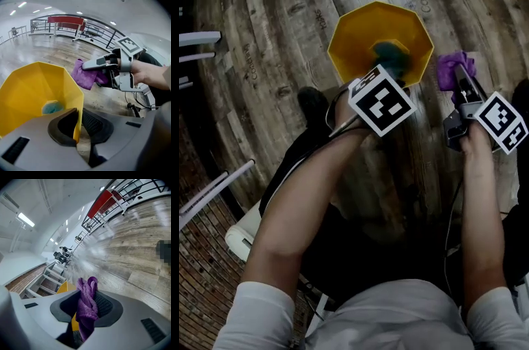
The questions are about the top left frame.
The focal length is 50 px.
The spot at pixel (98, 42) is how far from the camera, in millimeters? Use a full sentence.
From the lens, the spot at pixel (98, 42) is about 1811 mm away.
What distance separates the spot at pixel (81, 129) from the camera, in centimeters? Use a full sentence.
The range from the camera to the spot at pixel (81, 129) is 28.5 cm.
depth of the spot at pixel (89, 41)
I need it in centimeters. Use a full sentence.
The spot at pixel (89, 41) has a depth from the camera of 168.3 cm.
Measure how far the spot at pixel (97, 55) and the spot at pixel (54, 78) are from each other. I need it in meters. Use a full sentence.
From the spot at pixel (97, 55) to the spot at pixel (54, 78) it is 1.252 m.
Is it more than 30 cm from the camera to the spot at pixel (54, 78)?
no
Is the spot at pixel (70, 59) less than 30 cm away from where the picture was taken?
no
